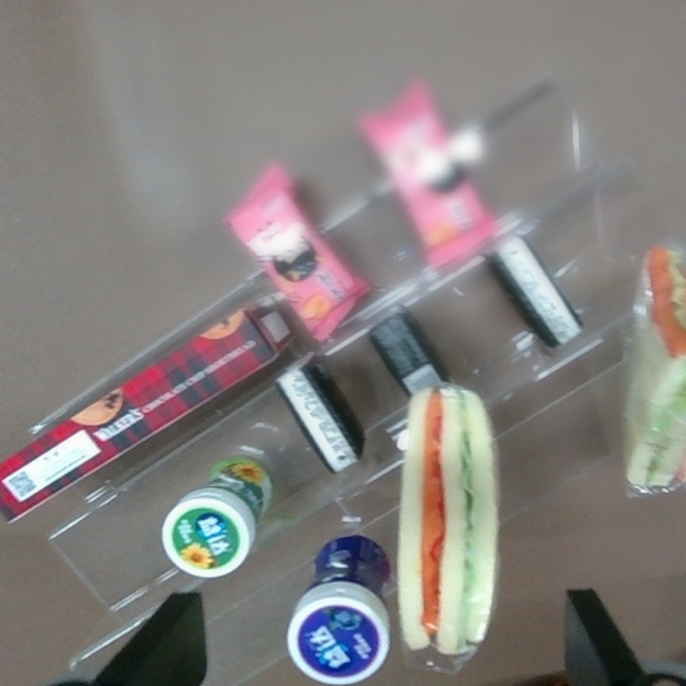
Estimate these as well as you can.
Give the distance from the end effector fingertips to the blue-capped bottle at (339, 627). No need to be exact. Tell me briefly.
About 202 millimeters.

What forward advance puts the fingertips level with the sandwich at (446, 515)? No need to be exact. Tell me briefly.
Close to 182 millimeters.

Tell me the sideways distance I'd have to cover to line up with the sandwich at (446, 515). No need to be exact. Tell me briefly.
Approximately 18 millimeters to the right.

